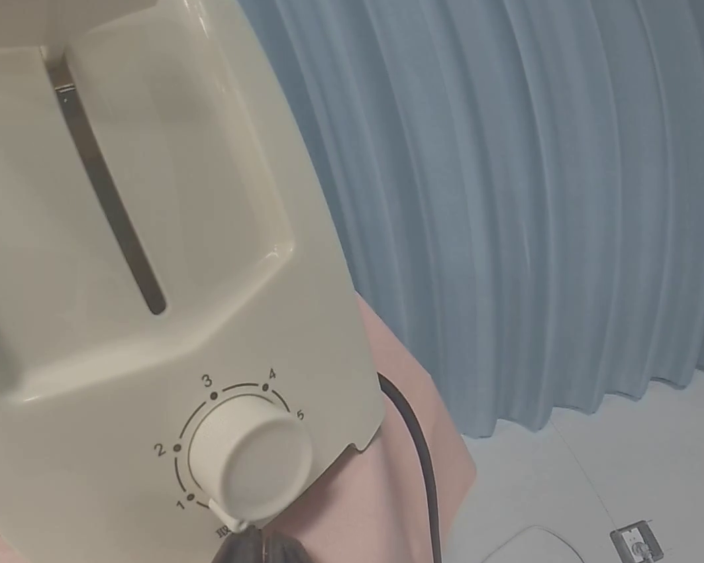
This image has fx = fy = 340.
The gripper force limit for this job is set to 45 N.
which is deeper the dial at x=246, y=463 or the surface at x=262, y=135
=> The surface at x=262, y=135.
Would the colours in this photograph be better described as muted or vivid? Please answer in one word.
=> Muted
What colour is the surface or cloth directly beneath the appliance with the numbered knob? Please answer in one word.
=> Pink
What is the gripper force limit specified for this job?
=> 45 N
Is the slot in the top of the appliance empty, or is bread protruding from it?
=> No bread is protruding from the slot.
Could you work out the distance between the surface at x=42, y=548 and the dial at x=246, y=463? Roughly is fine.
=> 5 centimeters.
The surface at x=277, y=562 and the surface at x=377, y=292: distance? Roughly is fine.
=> 85 centimeters.
